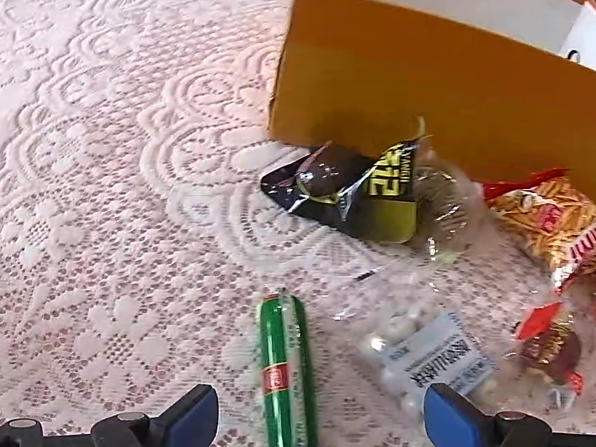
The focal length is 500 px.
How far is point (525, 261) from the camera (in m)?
0.315
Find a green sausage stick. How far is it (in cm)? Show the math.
Pixel: (287, 376)
Endpoints: (262, 389), (313, 385)
Size in pixels = √((313 - 262)² + (389 - 385)²) = 51 px
Real size ≈ 2.3 cm
Distance from the camera = focal length × real size / size in pixels = 500 × 2.3 / 51 = 22.5 cm
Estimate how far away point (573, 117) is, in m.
0.287
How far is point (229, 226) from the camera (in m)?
0.278
